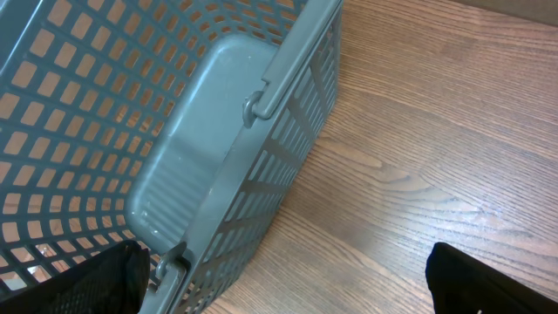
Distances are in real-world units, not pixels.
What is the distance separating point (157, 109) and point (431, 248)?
1.419ft

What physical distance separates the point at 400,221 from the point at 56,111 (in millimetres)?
436

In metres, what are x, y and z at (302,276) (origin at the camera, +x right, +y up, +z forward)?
(0.032, -0.167, 0.397)

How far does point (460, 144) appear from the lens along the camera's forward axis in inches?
14.49

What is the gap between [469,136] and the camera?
36.7 cm

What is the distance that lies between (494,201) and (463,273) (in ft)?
1.140

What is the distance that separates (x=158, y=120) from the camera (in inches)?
17.64

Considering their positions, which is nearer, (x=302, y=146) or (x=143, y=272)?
(x=143, y=272)

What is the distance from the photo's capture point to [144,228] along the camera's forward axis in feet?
1.514

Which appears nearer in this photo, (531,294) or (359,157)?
(531,294)

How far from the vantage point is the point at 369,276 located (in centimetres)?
37.3

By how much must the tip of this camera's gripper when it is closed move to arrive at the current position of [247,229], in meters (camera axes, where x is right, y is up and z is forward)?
(-0.032, -0.038, 0.189)

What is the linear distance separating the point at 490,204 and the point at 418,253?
107 mm

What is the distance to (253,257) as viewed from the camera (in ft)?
1.380

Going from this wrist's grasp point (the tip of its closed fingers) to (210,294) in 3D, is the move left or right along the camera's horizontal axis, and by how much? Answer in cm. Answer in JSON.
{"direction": "left", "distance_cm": 6.7}

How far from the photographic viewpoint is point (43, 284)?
65 mm

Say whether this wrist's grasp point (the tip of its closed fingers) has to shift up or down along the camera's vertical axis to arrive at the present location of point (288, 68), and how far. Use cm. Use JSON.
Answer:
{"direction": "up", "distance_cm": 8.2}

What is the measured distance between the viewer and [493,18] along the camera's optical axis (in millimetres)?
382

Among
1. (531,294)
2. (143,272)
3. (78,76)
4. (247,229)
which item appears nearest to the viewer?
(531,294)

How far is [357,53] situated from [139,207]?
1.403 feet

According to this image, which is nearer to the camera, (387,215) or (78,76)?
(78,76)

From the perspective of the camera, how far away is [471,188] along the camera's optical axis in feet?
1.169

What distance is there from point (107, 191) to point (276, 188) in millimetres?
283

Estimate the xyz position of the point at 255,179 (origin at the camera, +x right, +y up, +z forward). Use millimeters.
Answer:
(-19, -16, 219)

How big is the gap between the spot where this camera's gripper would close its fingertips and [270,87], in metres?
0.091

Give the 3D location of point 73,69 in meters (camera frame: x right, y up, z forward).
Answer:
(-0.223, 0.096, 0.303)

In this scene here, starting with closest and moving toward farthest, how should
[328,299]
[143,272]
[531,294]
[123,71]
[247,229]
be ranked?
1. [531,294]
2. [143,272]
3. [247,229]
4. [123,71]
5. [328,299]
